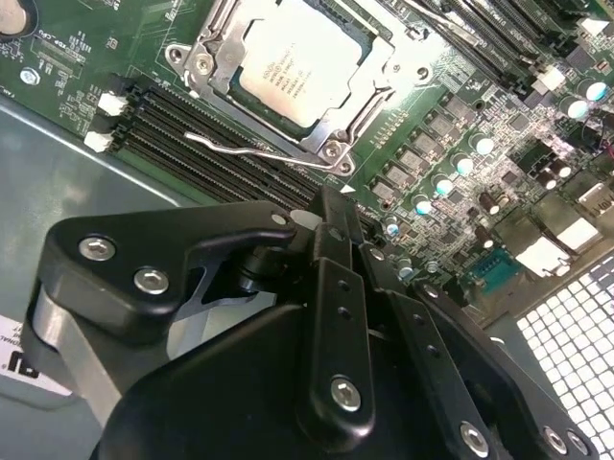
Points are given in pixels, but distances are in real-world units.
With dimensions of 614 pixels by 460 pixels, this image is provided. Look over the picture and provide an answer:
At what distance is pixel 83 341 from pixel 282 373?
3.6cm

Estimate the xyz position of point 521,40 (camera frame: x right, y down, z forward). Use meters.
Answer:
(0.092, -0.080, 0.159)

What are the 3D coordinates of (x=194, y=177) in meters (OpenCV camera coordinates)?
(-0.058, -0.026, 0.199)

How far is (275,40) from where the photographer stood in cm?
15.7

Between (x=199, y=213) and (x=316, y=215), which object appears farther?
(x=316, y=215)

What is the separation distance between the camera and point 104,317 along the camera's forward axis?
67 millimetres

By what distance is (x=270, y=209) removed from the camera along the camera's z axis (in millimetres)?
115

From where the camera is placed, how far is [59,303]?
6.9 centimetres

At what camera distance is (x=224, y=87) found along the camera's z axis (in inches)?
6.72

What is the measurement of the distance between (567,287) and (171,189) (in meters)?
0.21

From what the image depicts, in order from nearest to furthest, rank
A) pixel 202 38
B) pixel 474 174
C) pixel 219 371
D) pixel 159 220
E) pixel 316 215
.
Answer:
pixel 219 371 < pixel 159 220 < pixel 316 215 < pixel 202 38 < pixel 474 174

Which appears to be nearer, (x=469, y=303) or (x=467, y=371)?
(x=467, y=371)

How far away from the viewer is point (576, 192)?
0.627 ft

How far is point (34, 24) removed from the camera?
16.2 cm

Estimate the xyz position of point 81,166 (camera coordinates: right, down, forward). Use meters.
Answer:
(-0.112, -0.031, 0.187)

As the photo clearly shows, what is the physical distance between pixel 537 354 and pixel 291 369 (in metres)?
0.17

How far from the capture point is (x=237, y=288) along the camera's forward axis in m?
0.11

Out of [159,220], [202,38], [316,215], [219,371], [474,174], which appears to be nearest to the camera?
[219,371]

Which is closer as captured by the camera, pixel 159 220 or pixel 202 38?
pixel 159 220

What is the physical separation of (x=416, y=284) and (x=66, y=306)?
94 millimetres

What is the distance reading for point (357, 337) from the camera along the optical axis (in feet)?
0.25

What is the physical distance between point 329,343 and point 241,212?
0.05 metres
